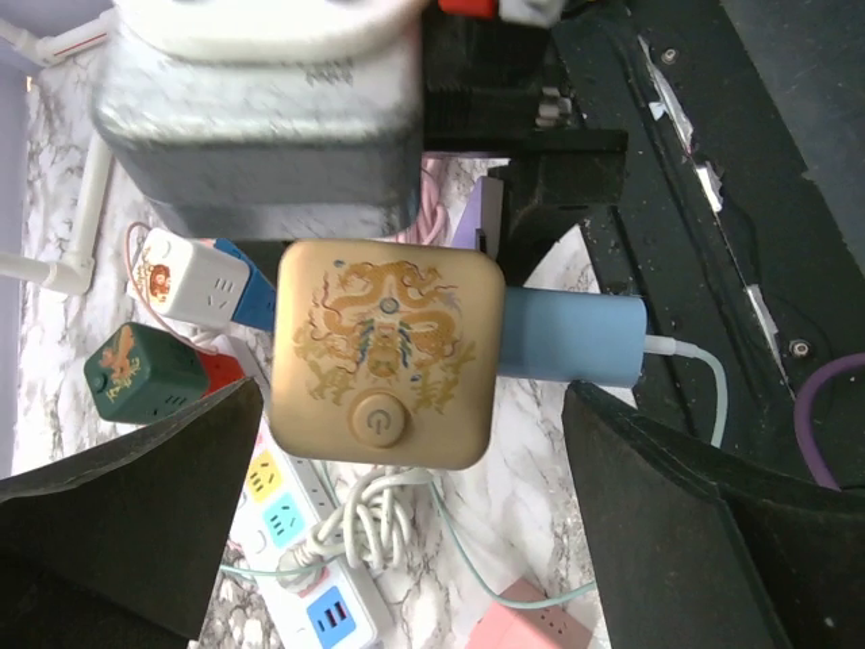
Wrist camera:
Sighting down the gripper, is the beige cube plug within 10mm of that line?
=> no
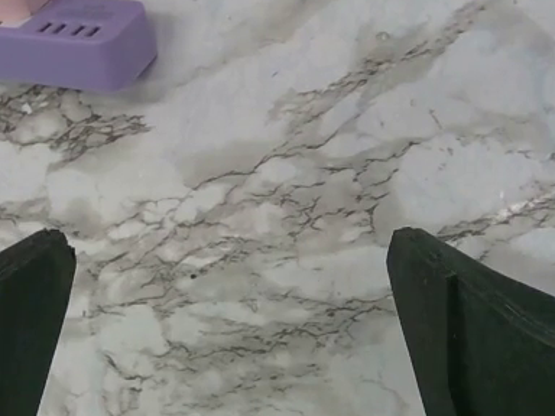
Sighting down the gripper, is the purple power strip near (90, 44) within 50mm of that line?
=> no
